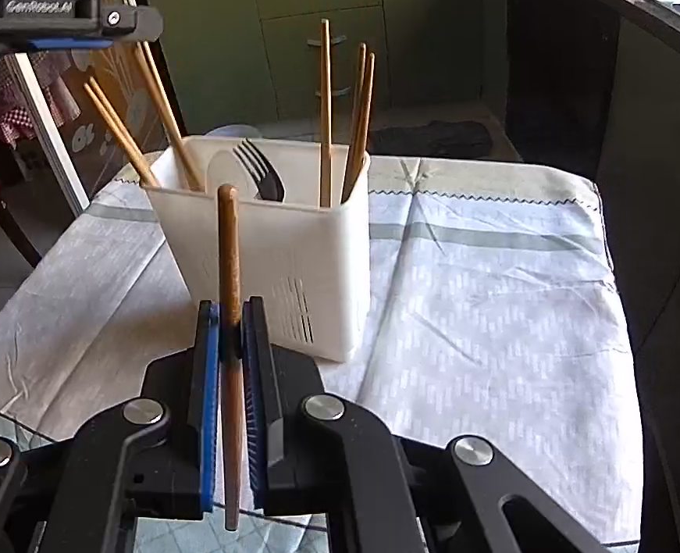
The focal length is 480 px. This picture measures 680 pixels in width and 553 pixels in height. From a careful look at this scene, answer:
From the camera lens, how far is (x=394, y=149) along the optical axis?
1.827 metres

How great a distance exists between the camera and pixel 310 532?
28.3cm

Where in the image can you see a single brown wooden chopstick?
(230,264)

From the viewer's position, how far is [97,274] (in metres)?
0.458

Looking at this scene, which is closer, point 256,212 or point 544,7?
point 256,212

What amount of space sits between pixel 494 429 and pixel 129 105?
57.79 inches

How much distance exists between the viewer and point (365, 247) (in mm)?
326

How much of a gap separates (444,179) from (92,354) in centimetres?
40.2

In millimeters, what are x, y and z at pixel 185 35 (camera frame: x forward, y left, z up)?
(1578, 556, 905)

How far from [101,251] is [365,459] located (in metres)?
0.493

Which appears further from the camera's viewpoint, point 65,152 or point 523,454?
point 65,152

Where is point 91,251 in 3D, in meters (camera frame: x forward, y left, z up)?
(0.485, 0.274, 0.023)

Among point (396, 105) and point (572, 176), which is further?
point (396, 105)

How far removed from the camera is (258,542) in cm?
27.8

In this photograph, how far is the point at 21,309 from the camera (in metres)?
0.426

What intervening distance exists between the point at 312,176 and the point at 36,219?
187.5 centimetres

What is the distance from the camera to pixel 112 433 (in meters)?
0.071

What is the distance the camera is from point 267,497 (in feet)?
0.236

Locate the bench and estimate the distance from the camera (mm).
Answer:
[475, 311], 397 mm
